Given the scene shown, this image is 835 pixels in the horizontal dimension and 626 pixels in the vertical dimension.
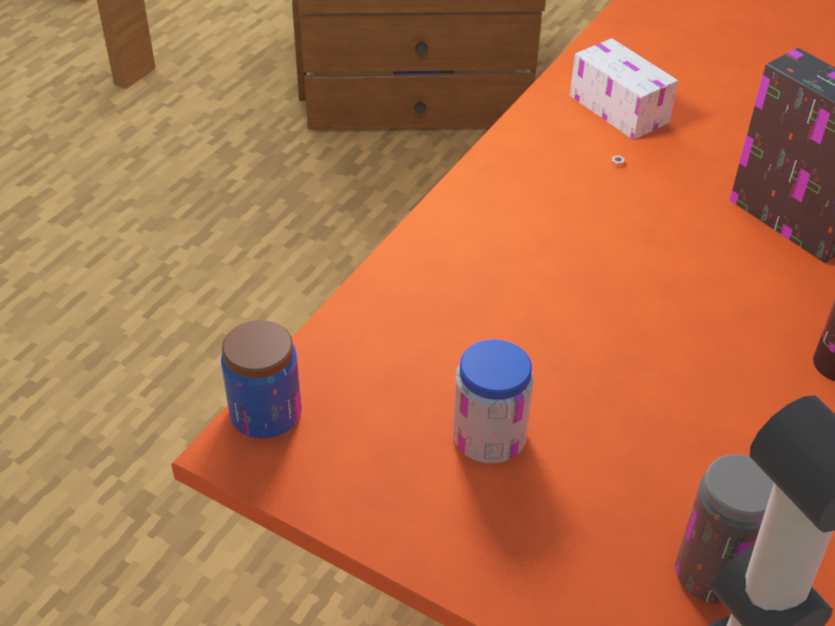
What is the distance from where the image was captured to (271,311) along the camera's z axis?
7.351ft

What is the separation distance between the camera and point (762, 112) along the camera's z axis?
1419 mm

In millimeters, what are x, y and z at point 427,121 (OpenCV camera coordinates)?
(24, -443, 2637)

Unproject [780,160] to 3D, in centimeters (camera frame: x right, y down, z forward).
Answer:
(45.6, -19.2, 142.8)

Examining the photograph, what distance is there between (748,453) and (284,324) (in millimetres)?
1173

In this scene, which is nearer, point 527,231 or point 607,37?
point 527,231

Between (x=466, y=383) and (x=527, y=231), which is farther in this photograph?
(x=527, y=231)

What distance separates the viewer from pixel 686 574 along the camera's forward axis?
108.9 centimetres

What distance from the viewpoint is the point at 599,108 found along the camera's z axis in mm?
1657

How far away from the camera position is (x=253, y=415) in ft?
3.931

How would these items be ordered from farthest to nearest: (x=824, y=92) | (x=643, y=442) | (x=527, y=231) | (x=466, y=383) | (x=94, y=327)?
1. (x=94, y=327)
2. (x=527, y=231)
3. (x=824, y=92)
4. (x=643, y=442)
5. (x=466, y=383)

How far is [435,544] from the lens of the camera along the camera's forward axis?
114.0cm

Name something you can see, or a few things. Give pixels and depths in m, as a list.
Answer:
- box (623, 88): 1.596 m

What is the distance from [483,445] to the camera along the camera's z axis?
118.6 centimetres

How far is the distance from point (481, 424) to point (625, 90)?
2.121ft

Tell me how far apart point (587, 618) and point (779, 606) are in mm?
222

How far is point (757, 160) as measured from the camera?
145.9cm

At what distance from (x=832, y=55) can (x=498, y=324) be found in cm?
82.0
